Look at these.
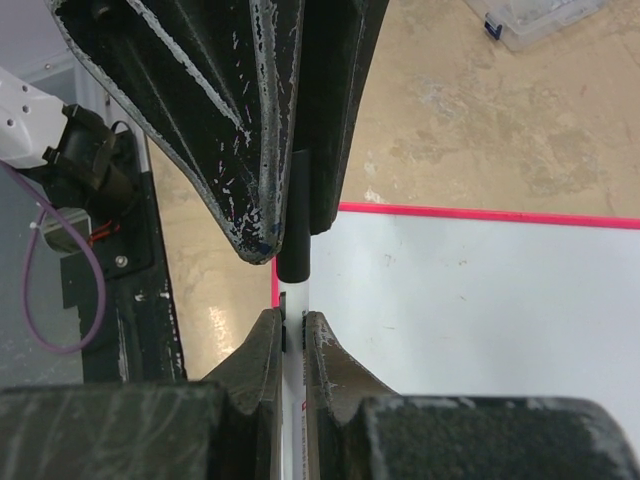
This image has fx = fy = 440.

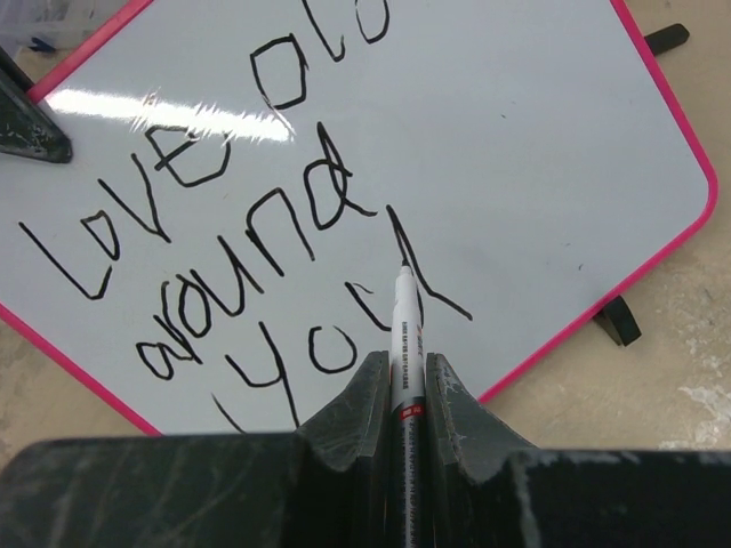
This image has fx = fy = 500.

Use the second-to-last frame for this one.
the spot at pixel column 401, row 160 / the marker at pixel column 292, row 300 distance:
0.394 m.
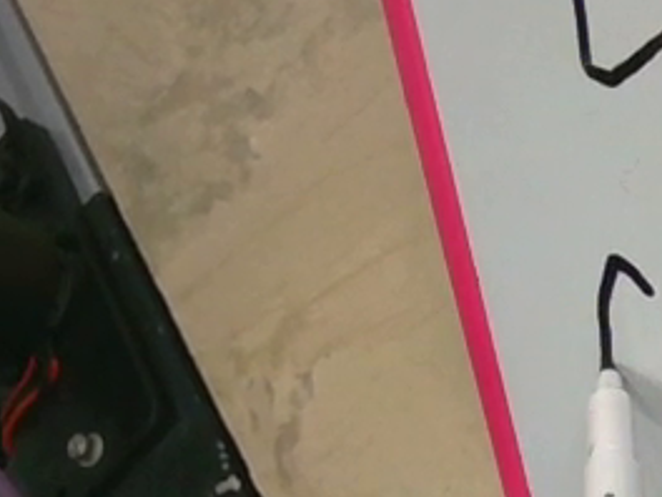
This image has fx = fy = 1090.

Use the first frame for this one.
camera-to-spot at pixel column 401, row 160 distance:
0.502 m.
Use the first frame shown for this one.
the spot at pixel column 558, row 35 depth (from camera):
0.533 m.
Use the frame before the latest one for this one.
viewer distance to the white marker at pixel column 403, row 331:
0.156 m.
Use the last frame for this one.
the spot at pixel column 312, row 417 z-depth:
0.396 m.
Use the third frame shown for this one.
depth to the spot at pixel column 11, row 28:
0.626 m.
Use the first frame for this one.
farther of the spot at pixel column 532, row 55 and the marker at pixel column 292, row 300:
The spot at pixel column 532, row 55.
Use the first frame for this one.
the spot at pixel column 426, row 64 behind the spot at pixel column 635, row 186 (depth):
0.092 m.
